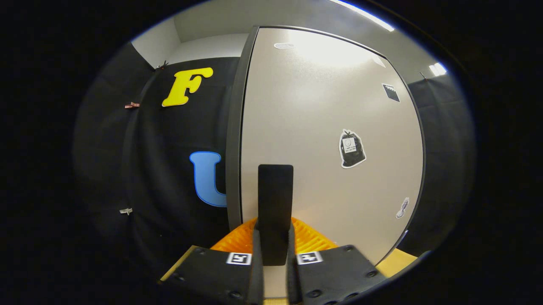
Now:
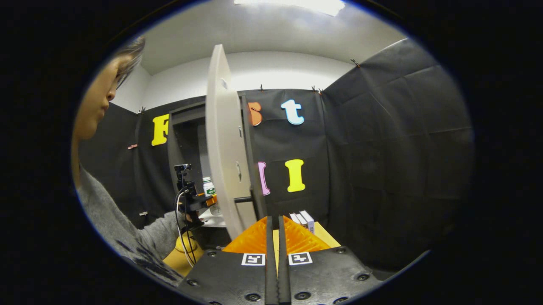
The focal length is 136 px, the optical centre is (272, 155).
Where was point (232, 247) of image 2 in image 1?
on the gripper
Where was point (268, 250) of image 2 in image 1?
on the gripper
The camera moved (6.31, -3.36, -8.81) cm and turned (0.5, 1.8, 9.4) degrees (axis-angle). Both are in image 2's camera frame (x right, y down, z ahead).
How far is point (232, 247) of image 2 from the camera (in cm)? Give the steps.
Same point in image 1: it moves with the camera, so can't triangulate
Depth by eye ≈ 7.6 cm
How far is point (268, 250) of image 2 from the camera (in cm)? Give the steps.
Same point in image 1: it moves with the camera, so can't triangulate
Depth by eye ≈ 7.4 cm
